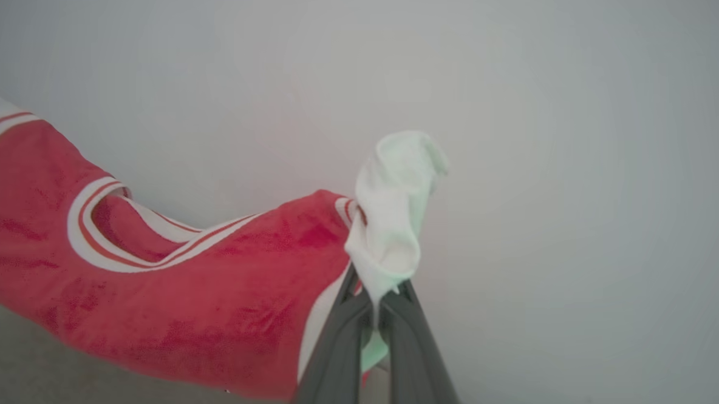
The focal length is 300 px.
Prompt: I want the one farther from the camera, pixel (489,14) or pixel (623,357).
(a) pixel (623,357) (b) pixel (489,14)
Response: a

Prompt: I want the one farther from the camera, pixel (514,86) or pixel (231,178).
(a) pixel (231,178) (b) pixel (514,86)
Response: a

Prompt: I want the one farther from the camera, pixel (246,124) or pixel (596,157).
(a) pixel (246,124) (b) pixel (596,157)
Response: a

Prompt: If you stretched a string from pixel (489,14) straight to pixel (246,124), how long would it be?
(a) 0.129 m (b) 0.270 m
Response: b

Prompt: how far away is pixel (597,355) from the camera in this shot
(a) 0.323 m (b) 0.700 m (c) 1.520 m
Response: a

